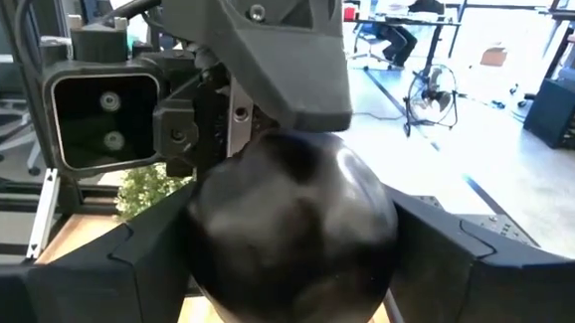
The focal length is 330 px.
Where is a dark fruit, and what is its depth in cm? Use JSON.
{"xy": [291, 214], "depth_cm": 7.3}
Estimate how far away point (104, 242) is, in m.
0.065
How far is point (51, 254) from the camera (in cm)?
54.3
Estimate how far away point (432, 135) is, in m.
2.874
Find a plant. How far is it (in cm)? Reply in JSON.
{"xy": [147, 185], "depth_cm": 45.5}
